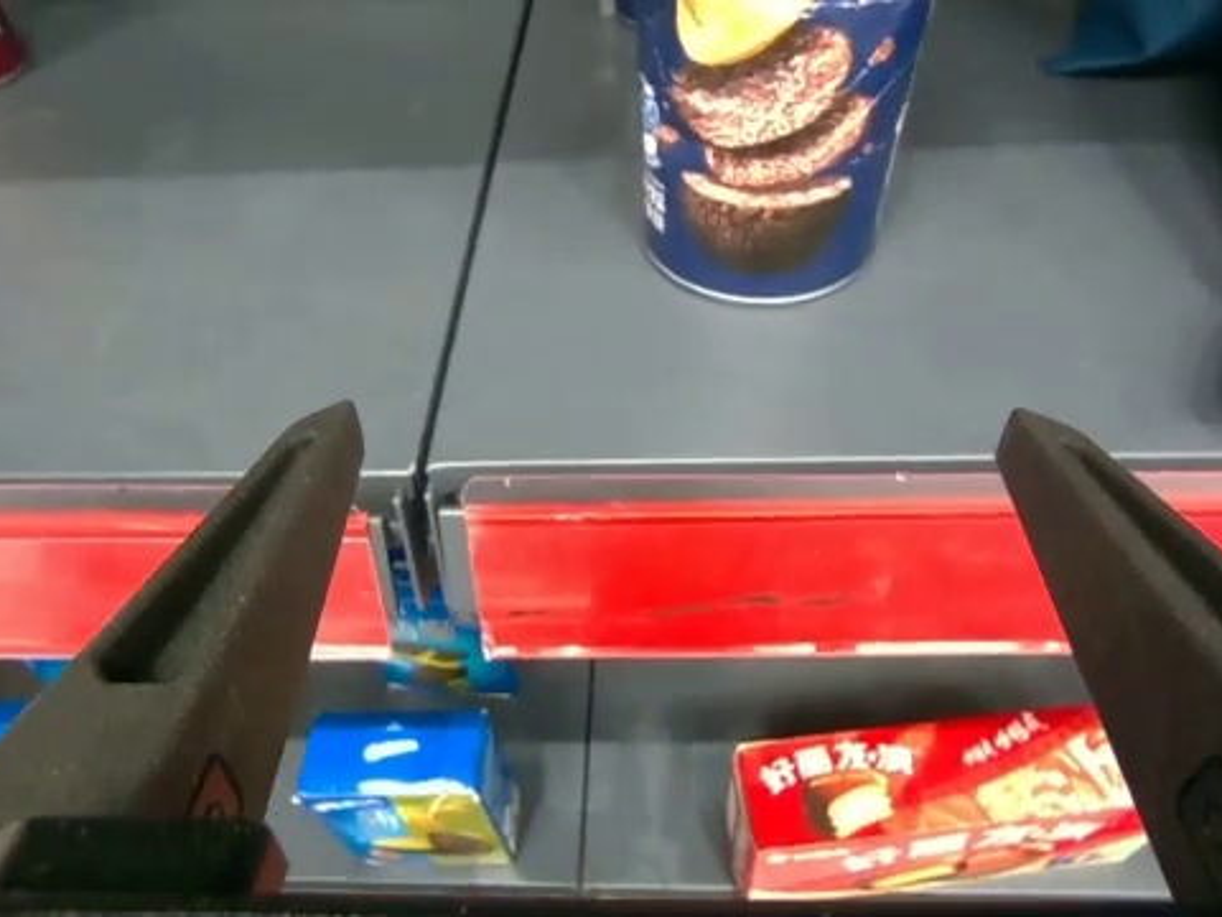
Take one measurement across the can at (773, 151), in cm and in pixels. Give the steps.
Actual size ≈ 6.5 cm
Edges: (642, 151), (894, 151)
Size in pixels = 894 - 642 = 252 px
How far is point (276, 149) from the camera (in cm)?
29.5
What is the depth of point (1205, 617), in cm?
8.4
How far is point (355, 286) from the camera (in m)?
0.24
